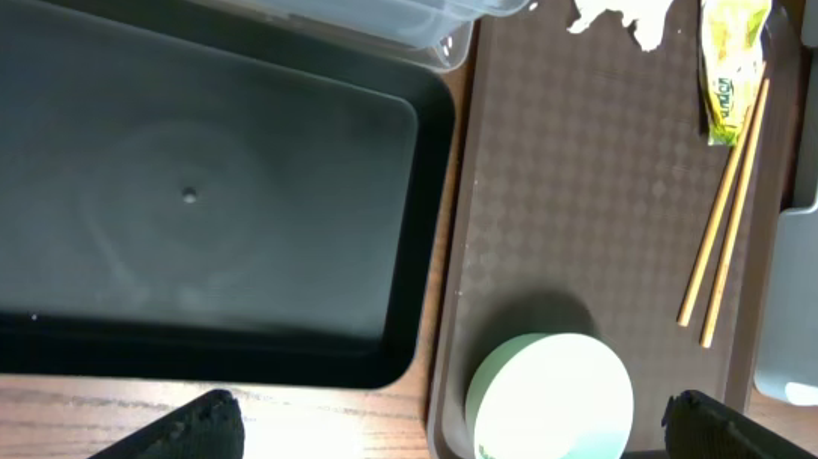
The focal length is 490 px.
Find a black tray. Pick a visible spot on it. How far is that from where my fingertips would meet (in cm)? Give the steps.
Where the fingertips would meet: pixel (448, 417), depth ≈ 9.5 cm
Black tray: pixel (210, 152), depth ≈ 27.4 cm
Ahead = object depth - fingertip depth = 27.4 - 9.5 = 17.9 cm
Right of the fingertips ≈ -13.6 cm
Down from the fingertips ≈ -8.5 cm
Total distance = √(ahead² + right² + down²) = √(17.9² + (-13.6)² + (-8.5)²) = 24.0 cm
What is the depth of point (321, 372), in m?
0.288
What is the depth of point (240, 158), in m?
0.279
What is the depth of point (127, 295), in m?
0.264
